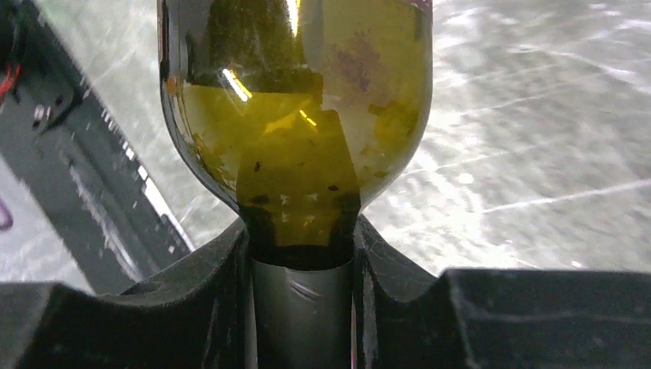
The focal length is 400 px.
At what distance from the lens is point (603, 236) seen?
0.28 metres

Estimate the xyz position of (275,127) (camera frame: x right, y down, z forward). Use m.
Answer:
(-0.012, -0.014, 0.094)

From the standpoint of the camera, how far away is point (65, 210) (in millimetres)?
380

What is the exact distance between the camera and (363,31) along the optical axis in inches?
3.68

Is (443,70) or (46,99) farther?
(46,99)

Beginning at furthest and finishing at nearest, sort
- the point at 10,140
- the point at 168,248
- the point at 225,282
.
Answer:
the point at 10,140 → the point at 168,248 → the point at 225,282

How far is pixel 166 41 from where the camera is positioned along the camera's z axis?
0.10 metres

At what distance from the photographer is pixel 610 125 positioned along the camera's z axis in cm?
26.8

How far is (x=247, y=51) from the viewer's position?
0.09 metres

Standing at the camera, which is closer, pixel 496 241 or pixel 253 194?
pixel 253 194

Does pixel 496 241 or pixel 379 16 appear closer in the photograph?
pixel 379 16

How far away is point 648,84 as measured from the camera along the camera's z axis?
26.0cm

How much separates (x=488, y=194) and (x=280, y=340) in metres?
0.23

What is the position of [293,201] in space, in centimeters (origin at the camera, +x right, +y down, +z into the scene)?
(-0.8, 0.4, 10.3)

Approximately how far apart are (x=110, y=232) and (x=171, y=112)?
316 millimetres

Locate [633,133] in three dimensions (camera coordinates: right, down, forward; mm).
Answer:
(210, -35, 265)

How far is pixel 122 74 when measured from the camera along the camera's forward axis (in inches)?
13.96

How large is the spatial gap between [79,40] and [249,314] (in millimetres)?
368

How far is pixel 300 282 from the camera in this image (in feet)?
0.35

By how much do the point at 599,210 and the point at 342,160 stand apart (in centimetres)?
25.9

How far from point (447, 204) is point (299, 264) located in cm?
21.5

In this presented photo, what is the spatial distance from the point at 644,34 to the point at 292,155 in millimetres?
289

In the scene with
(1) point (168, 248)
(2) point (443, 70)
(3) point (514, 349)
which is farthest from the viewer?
(1) point (168, 248)
